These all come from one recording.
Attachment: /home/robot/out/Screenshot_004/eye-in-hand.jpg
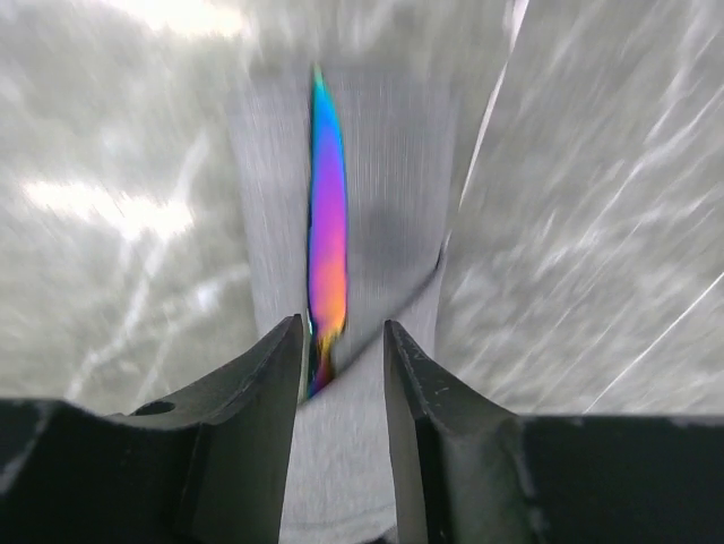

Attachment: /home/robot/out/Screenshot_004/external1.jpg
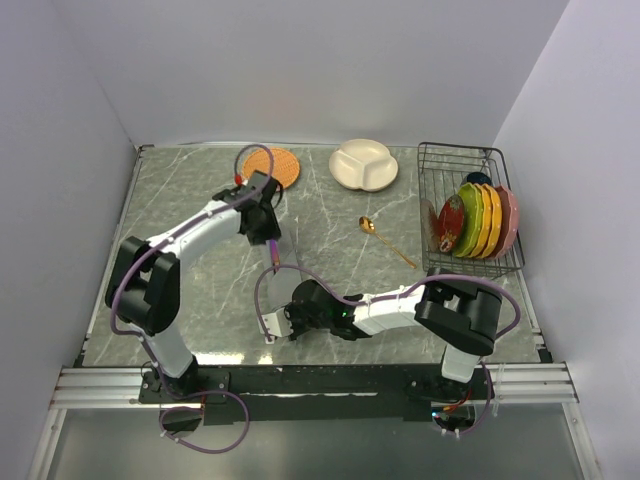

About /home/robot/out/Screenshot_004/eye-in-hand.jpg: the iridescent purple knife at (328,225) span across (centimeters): 1.8
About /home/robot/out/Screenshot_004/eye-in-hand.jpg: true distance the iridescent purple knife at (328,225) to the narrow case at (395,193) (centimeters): 3.4
